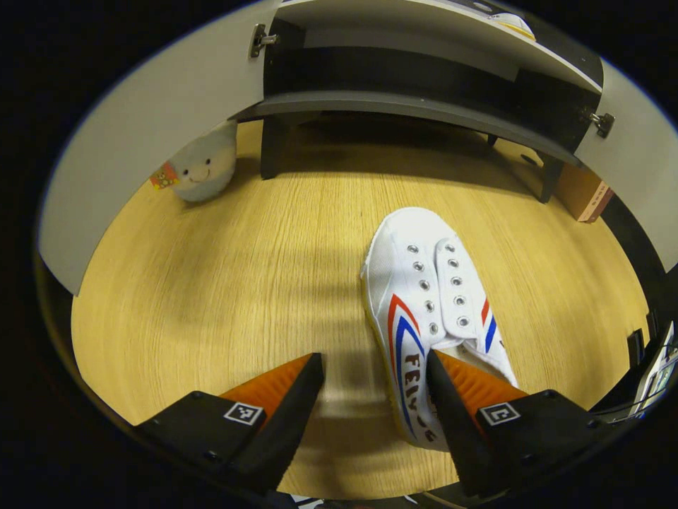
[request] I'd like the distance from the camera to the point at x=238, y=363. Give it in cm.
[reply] 14.2
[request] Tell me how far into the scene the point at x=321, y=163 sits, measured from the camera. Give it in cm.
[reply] 28.4
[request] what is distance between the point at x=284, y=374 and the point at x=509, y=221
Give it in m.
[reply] 0.300
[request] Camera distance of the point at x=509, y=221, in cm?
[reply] 22.4
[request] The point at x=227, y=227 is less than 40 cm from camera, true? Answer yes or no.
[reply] Yes.
